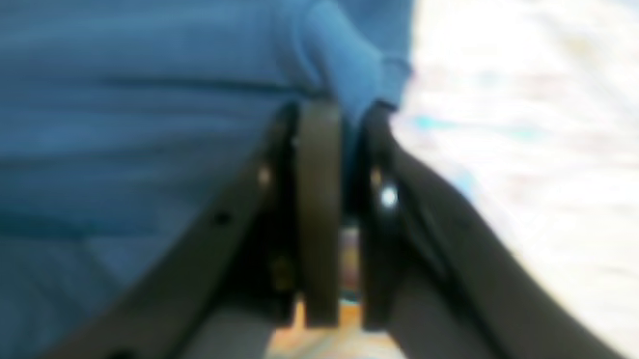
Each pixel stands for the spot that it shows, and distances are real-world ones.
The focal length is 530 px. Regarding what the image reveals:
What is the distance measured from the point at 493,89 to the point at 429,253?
0.560ft

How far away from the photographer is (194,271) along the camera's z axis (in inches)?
2.92

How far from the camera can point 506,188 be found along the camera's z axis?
218 mm

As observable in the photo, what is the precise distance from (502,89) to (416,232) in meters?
0.165

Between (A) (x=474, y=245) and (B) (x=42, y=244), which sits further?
(B) (x=42, y=244)

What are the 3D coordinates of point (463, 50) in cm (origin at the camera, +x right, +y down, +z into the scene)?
(6.7, -5.9, 24.0)

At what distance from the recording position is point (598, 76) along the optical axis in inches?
8.58

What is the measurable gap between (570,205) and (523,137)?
3.4 cm

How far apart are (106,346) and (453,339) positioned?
44 mm

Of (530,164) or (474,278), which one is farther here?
(530,164)

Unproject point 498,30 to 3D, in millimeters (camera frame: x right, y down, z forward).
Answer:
(82, -68, 237)

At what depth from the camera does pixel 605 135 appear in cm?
21.1

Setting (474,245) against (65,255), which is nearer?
(474,245)

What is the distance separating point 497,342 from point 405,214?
32mm

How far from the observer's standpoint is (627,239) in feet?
0.652

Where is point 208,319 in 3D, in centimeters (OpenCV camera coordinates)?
(-1.4, 1.7, 6.7)

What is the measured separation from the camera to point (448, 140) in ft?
0.758

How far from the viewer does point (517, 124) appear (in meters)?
0.223

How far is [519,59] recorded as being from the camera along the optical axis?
23.1 cm

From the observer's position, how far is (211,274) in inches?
2.88

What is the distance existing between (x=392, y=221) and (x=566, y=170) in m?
0.150
